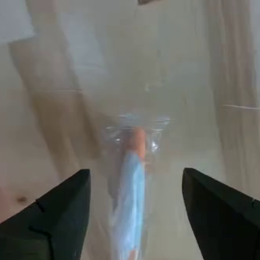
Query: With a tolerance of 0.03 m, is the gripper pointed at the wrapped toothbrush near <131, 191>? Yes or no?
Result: yes
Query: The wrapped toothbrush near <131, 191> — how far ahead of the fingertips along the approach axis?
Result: 12 mm
